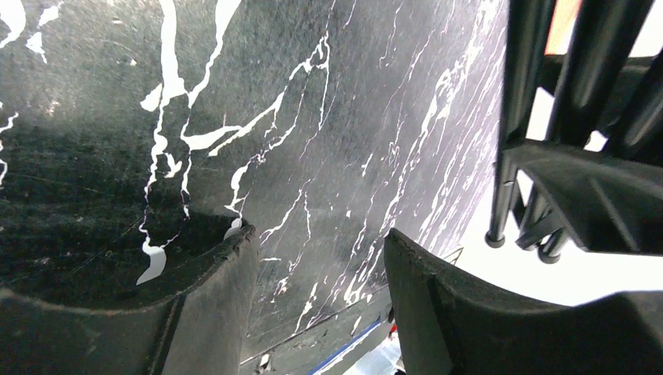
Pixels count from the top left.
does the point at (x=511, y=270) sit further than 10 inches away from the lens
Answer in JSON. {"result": true}
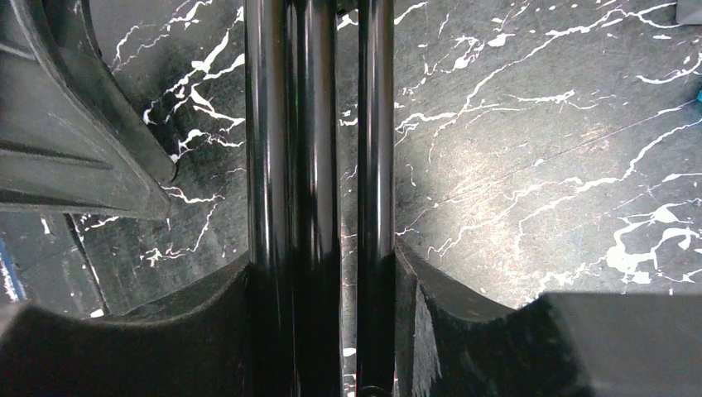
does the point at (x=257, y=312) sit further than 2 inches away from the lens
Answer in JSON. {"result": true}
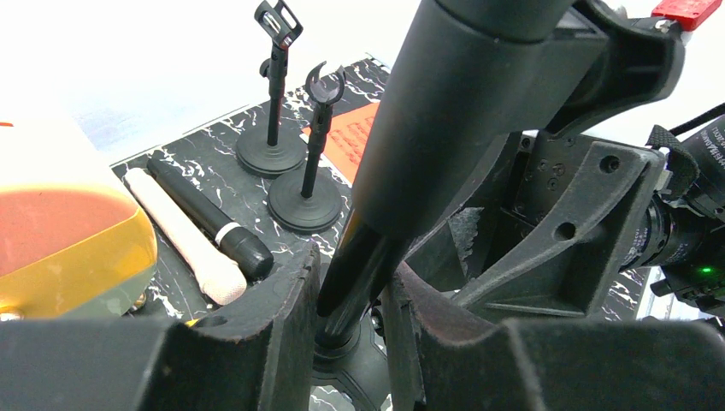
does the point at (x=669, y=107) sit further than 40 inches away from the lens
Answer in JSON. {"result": false}
